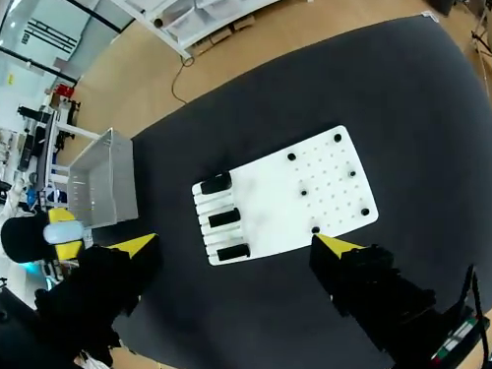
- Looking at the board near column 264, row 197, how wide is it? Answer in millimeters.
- ~158 mm
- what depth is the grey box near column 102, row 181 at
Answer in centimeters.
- ~56.9 cm
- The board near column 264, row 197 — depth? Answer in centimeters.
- ~33.4 cm
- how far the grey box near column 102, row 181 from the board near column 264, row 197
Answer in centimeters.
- ~54.5 cm
